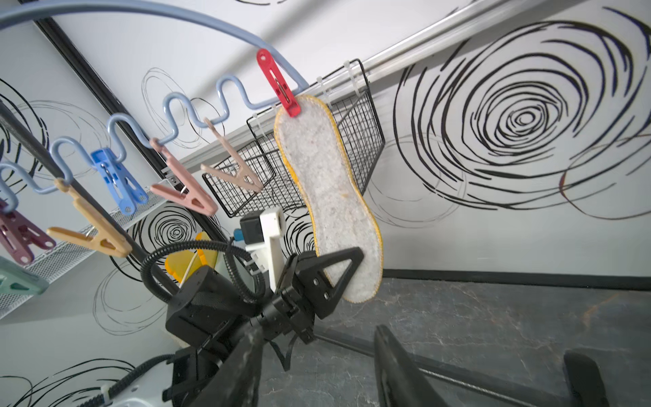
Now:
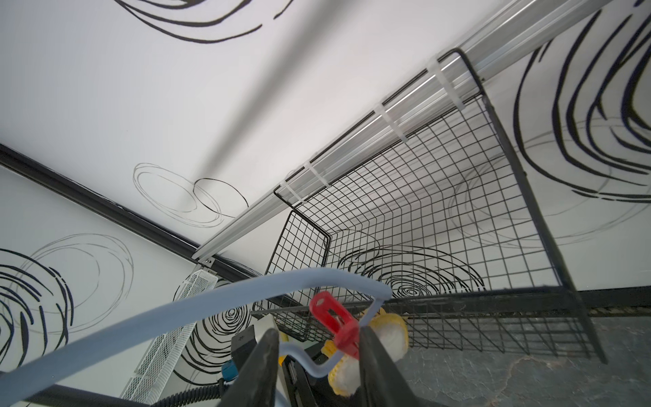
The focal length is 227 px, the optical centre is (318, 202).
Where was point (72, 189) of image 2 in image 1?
[85, 70]
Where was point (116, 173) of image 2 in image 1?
[131, 69]
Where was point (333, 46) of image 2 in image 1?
[304, 33]
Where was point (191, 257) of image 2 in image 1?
[160, 170]
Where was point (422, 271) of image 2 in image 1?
hidden
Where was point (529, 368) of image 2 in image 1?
[375, 305]
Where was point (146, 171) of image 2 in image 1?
[157, 76]
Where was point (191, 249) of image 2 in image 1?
[162, 163]
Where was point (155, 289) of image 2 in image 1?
hidden
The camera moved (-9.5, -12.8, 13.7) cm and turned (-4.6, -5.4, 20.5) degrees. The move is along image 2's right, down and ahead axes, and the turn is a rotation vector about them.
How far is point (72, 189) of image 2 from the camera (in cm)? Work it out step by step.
Same point in image 1: (85, 70)
Lens distortion: small, but non-square pixels can throw off triangulation
Depth ≈ 53.7 cm
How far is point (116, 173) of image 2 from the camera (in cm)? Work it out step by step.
Same point in image 1: (131, 69)
Lens distortion: small, but non-square pixels can throw off triangulation
Depth ≈ 46.7 cm
